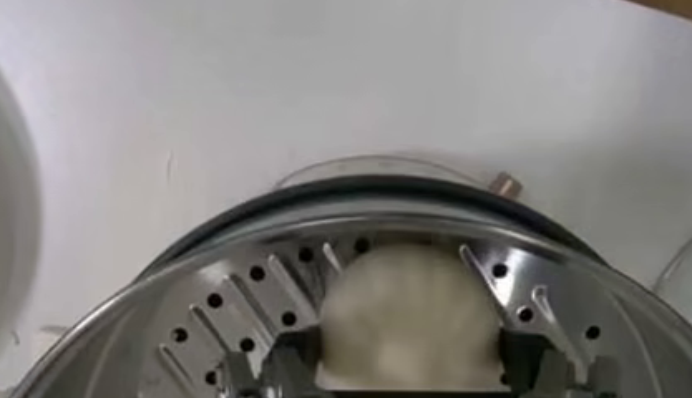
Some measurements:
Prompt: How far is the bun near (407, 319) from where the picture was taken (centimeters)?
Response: 22.1 centimeters.

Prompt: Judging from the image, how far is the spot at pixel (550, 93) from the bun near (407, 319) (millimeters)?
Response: 225 millimeters.

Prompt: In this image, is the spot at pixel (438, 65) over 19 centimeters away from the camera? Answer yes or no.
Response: Yes.

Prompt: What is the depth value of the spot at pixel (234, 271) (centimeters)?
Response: 24.5 centimeters.

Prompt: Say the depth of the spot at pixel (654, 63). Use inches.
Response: 14.4 inches.

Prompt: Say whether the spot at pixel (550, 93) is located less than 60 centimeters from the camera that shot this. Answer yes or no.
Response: Yes.

